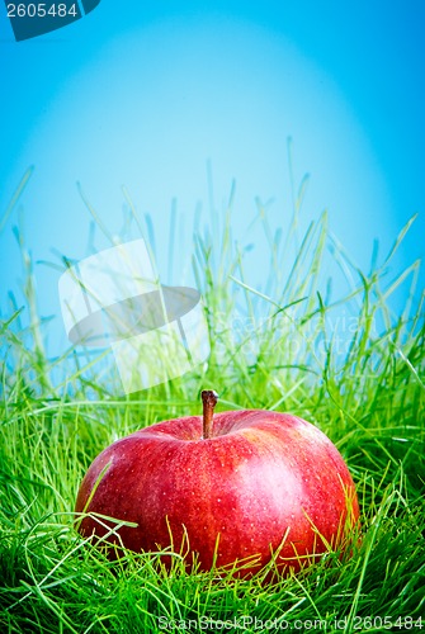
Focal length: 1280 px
**Which is at less depth: the surface at 130,117 or the apple stem?
a. the apple stem b. the surface at 130,117**
a. the apple stem

**Which is at less depth: the red apple or the surface at 183,72?
a. the surface at 183,72 b. the red apple**
b. the red apple

**Which is at less depth: the surface at 36,19 or the surface at 45,492?
a. the surface at 36,19 b. the surface at 45,492**
b. the surface at 45,492

